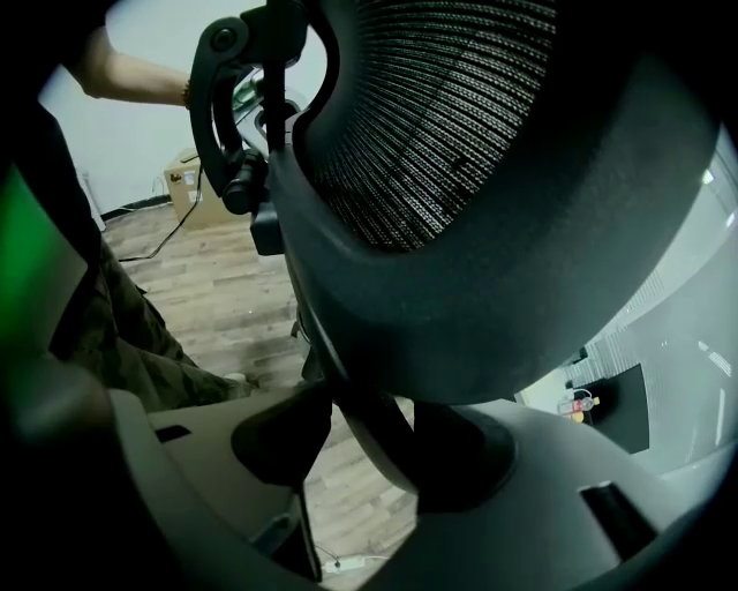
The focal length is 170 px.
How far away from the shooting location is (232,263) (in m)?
1.048

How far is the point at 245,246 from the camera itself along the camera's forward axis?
1153mm

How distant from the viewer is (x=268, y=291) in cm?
106.0

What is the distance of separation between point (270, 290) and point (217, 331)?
1.378 ft

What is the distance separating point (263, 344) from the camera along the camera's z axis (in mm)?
895

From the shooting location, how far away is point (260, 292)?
1.034m

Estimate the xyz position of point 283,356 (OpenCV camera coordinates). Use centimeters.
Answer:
(-49.5, 33.9, 90.7)

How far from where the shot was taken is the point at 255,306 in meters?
0.980

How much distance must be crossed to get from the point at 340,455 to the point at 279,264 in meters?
1.271

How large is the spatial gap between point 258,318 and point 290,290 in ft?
0.903

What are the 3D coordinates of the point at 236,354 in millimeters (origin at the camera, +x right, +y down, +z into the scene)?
(-740, 324, 807)

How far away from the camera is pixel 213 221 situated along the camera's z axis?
3.593 feet

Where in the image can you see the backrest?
(486, 173)

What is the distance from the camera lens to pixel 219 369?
2.395 ft
